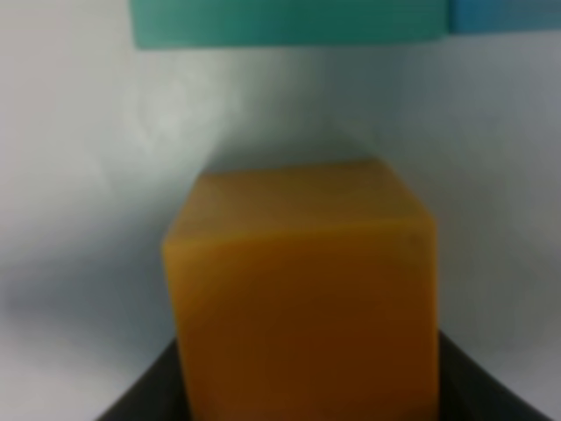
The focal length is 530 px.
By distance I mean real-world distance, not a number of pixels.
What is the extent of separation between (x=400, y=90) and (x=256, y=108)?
0.093ft

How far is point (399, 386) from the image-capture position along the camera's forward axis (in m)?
0.09

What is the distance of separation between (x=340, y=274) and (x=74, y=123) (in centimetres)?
6.0

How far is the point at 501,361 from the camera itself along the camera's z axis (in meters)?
0.10

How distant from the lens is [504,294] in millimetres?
117

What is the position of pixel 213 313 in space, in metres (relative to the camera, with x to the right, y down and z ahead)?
(-0.011, 0.017, 0.088)

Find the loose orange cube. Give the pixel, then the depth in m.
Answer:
(302, 290), 0.087 m

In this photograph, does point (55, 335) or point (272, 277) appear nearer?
point (272, 277)

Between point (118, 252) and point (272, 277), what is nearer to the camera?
point (272, 277)

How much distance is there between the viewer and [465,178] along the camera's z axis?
0.11 metres

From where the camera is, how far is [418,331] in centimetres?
9.0

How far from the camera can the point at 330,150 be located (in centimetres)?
10.8

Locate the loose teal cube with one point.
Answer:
[289,21]

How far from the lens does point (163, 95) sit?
0.343 feet

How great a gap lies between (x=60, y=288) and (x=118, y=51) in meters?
0.05

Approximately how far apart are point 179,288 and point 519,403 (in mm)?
64

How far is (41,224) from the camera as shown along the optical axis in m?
0.11

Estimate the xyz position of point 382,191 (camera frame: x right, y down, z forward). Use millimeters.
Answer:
(18, -3, 95)
